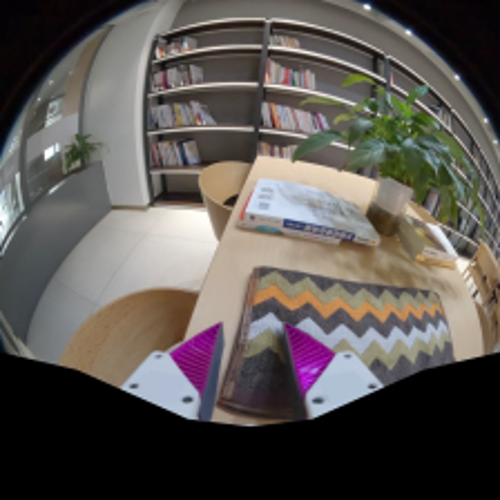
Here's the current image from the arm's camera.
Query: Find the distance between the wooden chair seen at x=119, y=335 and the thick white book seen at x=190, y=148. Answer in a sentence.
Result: The wooden chair seen at x=119, y=335 and the thick white book seen at x=190, y=148 are 1.821 m apart.
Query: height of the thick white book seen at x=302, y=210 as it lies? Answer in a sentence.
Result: The thick white book seen at x=302, y=210 rises 0.037 m from the table.
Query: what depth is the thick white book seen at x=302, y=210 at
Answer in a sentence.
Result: The z-distance from the camera to the thick white book seen at x=302, y=210 is 0.349 m.
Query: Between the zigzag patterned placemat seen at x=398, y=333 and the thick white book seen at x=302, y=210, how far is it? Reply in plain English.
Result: Straight-line distance, the thick white book seen at x=302, y=210 to the zigzag patterned placemat seen at x=398, y=333: 0.266 m.
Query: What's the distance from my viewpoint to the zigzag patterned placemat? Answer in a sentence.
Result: The zigzag patterned placemat appears at a camera distance of 0.175 m.
